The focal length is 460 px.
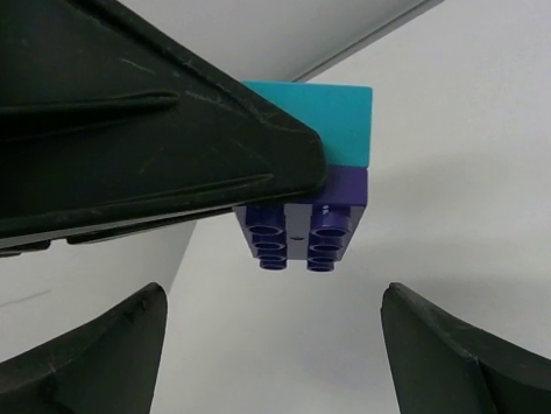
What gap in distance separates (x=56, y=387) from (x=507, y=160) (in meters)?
0.262

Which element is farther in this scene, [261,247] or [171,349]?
[171,349]

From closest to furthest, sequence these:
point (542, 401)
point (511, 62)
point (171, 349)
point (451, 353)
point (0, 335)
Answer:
1. point (542, 401)
2. point (451, 353)
3. point (511, 62)
4. point (171, 349)
5. point (0, 335)

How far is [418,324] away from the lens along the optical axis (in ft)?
0.359

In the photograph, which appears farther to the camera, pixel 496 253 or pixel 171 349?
pixel 171 349

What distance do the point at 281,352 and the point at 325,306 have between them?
55 mm

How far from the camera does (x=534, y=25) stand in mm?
296

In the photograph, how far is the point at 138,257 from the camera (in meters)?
0.688

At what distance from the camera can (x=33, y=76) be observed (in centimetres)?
9.5

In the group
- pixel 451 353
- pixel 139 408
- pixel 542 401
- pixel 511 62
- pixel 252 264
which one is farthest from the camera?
pixel 252 264

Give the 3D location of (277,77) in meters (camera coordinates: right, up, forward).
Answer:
(0.004, 0.186, 0.666)

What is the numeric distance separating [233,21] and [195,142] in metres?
0.544

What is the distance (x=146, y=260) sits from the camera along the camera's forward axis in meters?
0.693

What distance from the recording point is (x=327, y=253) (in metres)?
0.132

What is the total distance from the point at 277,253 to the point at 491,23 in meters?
0.288

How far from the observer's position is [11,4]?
0.096m

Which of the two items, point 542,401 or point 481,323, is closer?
point 542,401

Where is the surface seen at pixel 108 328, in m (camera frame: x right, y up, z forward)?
(-0.038, -0.027, 0.102)

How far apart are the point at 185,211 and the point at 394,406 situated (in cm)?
20.6

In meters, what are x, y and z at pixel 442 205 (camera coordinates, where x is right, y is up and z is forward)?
(0.106, 0.001, 0.289)

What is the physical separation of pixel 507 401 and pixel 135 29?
0.097m

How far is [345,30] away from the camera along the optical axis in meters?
0.543

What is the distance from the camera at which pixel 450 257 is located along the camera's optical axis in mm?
266
